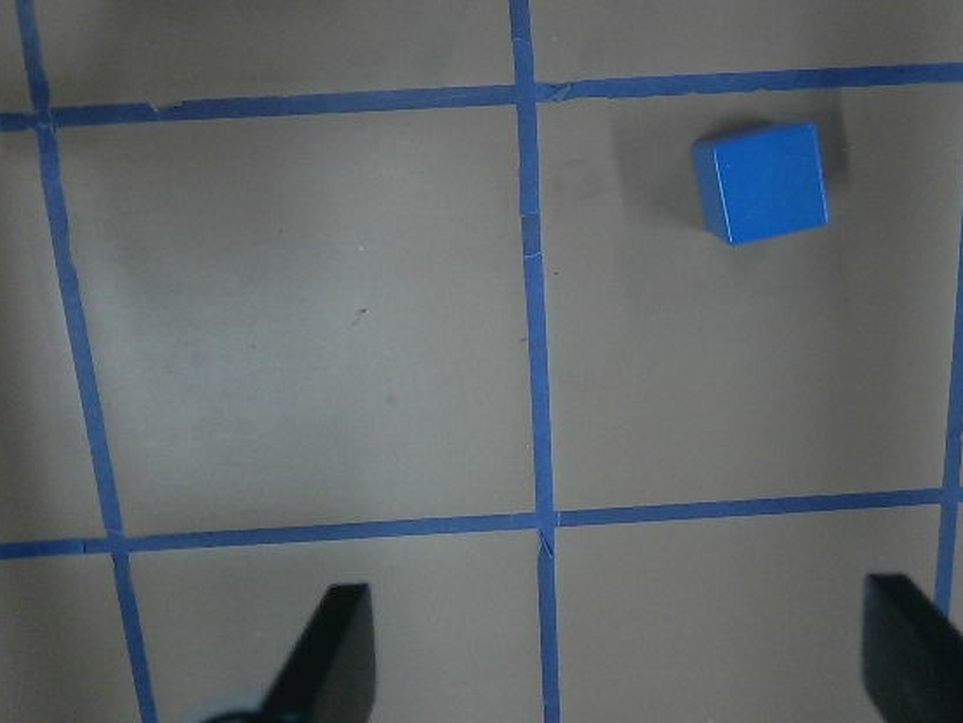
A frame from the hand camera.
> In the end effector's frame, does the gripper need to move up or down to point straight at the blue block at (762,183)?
Up.
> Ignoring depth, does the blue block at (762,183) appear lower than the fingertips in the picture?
No.
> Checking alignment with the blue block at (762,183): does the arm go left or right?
Right.
